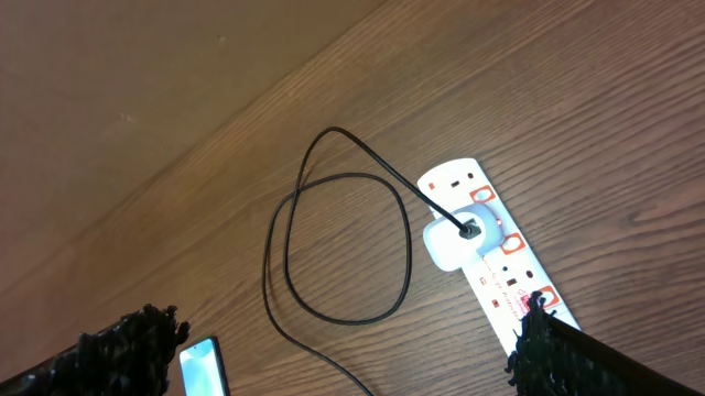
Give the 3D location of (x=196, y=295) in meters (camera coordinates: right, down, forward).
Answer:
(-0.234, 0.152, 0.545)

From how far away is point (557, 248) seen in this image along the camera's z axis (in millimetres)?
338

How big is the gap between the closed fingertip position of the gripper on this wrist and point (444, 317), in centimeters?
31.1

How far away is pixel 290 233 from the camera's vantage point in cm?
48.6

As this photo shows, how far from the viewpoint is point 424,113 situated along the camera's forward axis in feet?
1.406

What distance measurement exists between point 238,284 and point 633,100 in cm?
51.0

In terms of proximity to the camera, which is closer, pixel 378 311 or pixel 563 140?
pixel 563 140

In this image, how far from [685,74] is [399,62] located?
282 mm

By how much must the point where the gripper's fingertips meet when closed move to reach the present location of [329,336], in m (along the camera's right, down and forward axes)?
(-0.023, 0.134, 0.336)

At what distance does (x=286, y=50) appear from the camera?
504 millimetres

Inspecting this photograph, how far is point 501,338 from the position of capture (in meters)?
0.325

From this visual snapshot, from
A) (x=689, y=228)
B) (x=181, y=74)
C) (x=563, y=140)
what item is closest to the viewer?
(x=689, y=228)

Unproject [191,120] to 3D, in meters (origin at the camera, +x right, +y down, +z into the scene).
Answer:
(-0.249, -0.120, 0.561)

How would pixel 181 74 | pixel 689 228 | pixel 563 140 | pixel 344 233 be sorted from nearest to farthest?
pixel 689 228
pixel 563 140
pixel 344 233
pixel 181 74

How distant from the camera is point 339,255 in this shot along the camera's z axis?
445mm

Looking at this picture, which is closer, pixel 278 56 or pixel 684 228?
pixel 684 228

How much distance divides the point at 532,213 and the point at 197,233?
477 mm

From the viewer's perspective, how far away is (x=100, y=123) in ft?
1.666

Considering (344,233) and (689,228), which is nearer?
(689,228)

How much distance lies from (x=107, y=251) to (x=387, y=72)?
61.3 centimetres

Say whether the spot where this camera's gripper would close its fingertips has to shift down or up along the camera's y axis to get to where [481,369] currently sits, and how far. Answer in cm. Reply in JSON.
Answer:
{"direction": "down", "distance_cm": 13.5}

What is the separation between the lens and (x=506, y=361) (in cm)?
34.1

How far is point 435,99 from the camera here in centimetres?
42.5

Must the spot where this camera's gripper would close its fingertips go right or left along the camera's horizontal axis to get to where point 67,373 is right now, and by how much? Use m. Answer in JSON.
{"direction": "left", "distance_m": 0.048}

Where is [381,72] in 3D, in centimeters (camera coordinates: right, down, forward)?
(4.2, -16.3, 46.7)

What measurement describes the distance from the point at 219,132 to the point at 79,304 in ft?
1.473

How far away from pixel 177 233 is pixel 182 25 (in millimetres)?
327
